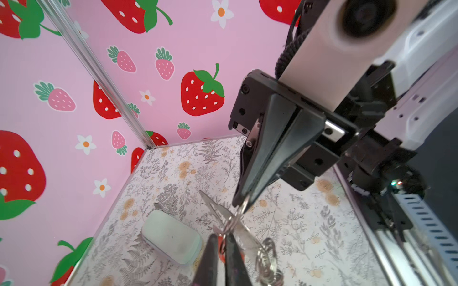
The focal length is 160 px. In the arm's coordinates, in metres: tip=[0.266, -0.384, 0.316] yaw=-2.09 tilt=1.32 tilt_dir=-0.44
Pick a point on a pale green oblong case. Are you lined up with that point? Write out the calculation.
Pale green oblong case: pixel (171, 237)
Spot straight below the gripper: below the picture
Gap right in the picture ~ -0.200 m
Gap up in the picture ~ 0.122 m
Picture right, in the arm's axes = (cos(yaw), sin(yaw)) = (cos(-2.09), sin(-2.09)) = (-0.496, -0.868)
Picture up, in the arm's axes = (-sin(yaw), cos(yaw)) = (0.868, -0.496)
Move = gap right * picture right + gap up * picture up = -0.200 * (-0.496, -0.868) + 0.122 * (0.868, -0.496) = (0.205, 0.113) m
Goal = tip + move = (0.266, -0.384) + (0.205, 0.113) = (0.471, -0.271) m
Length of the move = sqrt(0.205**2 + 0.113**2) = 0.234 m
Lined up (within 0.02 m)? 0.234 >= 0.02, so no
